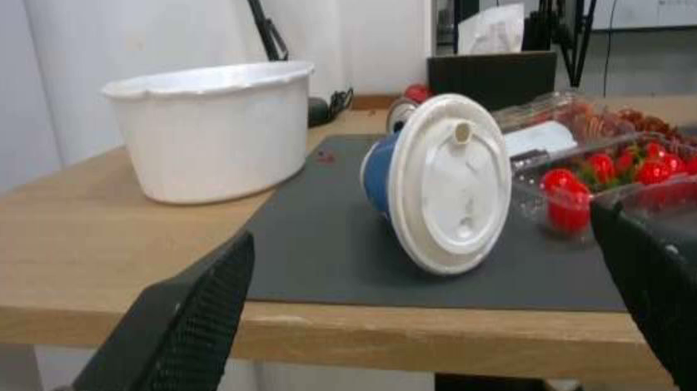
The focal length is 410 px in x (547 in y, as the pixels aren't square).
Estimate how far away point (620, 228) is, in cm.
10.3
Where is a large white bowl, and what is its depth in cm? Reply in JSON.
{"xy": [211, 127], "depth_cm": 38.2}
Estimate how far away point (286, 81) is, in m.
0.411
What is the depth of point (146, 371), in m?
0.071
